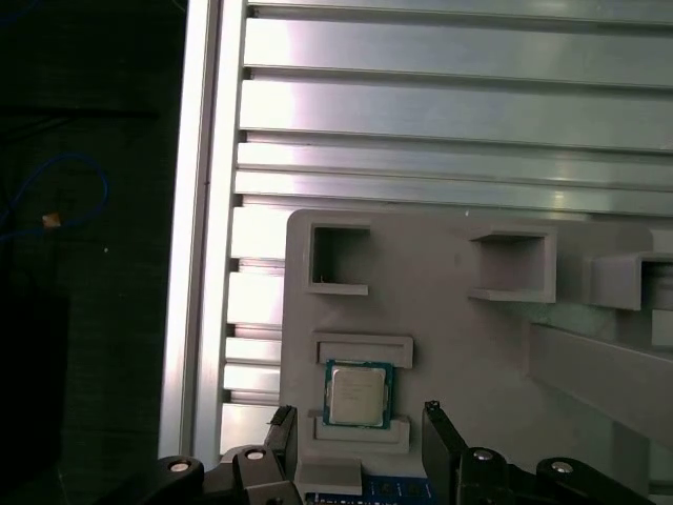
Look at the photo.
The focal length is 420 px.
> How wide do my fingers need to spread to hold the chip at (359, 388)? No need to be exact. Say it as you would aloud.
four centimetres
